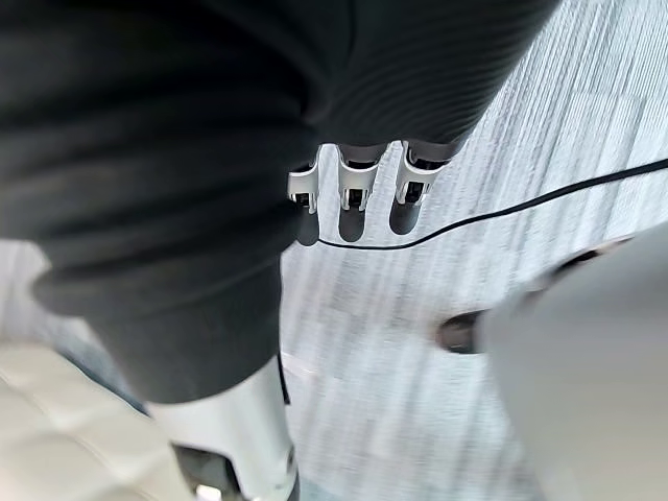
Which is farther from the spot the photo was taken from, the point at column 47, row 349 or the point at column 622, row 193?
The point at column 47, row 349.
In this picture, how far from the camera is the point at column 344, row 182 in centimetres? Round it.
Approx. 16 centimetres.
How far off is the point at column 204, row 365 from the point at column 344, row 208 in centimetres? Round it.
Approx. 14 centimetres.
What's the distance to the point at column 387, row 333 from the camera position in centimetres? Round it.
Approx. 58 centimetres.
Guess how far the point at column 183, row 421 is from the lens. I need it in centimetres. Round it.
Approx. 6 centimetres.
Is the point at column 204, row 365 nearer the camera than the point at column 344, row 208, or is it the reverse?
The point at column 204, row 365.
